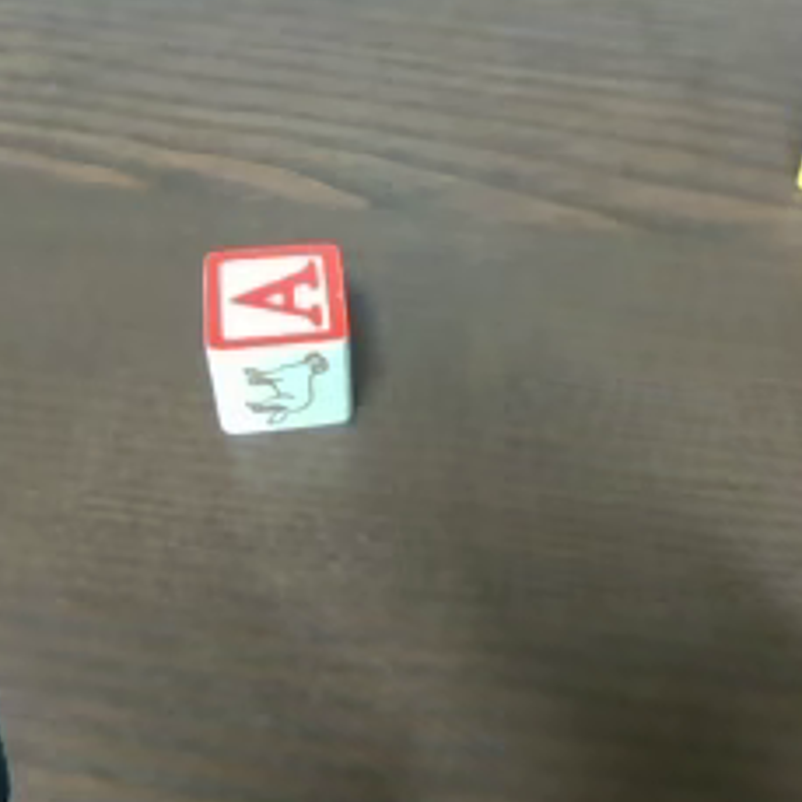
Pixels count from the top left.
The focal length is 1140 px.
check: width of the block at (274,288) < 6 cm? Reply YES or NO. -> YES
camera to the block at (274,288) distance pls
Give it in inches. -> 9.8 in
